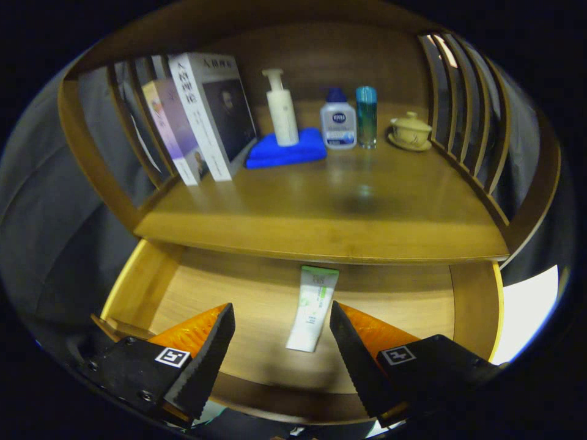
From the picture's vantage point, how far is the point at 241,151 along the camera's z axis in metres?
0.336

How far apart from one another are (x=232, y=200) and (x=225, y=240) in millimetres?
82

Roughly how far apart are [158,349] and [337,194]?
0.247 metres

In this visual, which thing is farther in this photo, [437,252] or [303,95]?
[303,95]

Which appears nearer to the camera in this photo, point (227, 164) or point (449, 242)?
point (449, 242)

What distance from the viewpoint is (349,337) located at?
94 millimetres

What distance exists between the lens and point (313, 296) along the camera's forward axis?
24.9 centimetres

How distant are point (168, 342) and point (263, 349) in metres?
0.189

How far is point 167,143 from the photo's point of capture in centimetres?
25.8

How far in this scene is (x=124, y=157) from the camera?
0.541 metres

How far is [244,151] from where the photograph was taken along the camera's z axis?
0.351 metres

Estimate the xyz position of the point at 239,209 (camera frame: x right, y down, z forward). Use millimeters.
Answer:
(-69, -16, 253)

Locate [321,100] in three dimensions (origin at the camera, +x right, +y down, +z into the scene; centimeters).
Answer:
(6.5, -29.7, 35.8)

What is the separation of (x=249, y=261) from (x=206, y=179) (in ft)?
0.613

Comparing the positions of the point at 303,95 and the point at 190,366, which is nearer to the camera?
the point at 190,366

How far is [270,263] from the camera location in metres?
0.313

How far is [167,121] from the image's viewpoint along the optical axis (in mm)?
227
